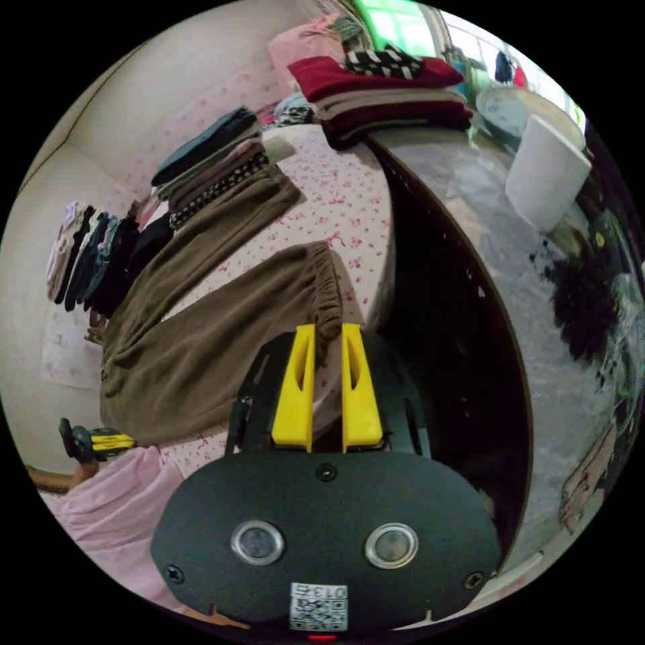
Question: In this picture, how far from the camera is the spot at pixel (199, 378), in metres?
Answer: Approximately 0.251 metres.

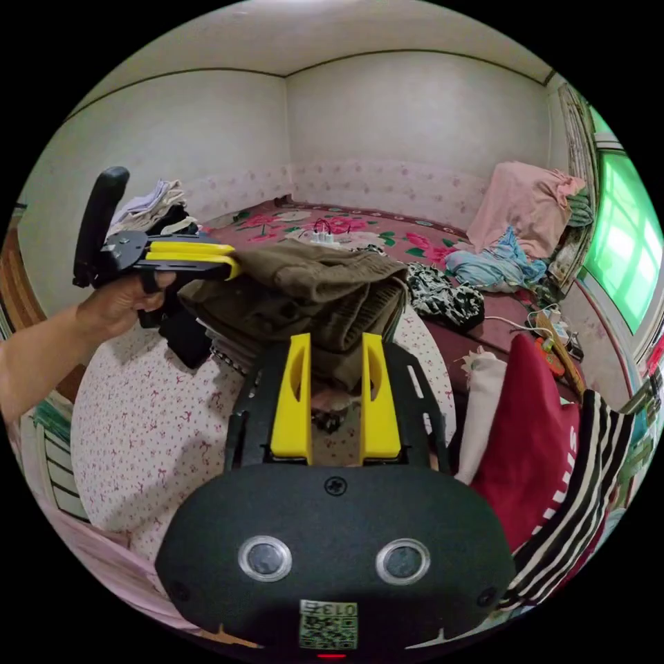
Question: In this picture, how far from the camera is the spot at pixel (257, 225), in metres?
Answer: Approximately 1.546 metres.

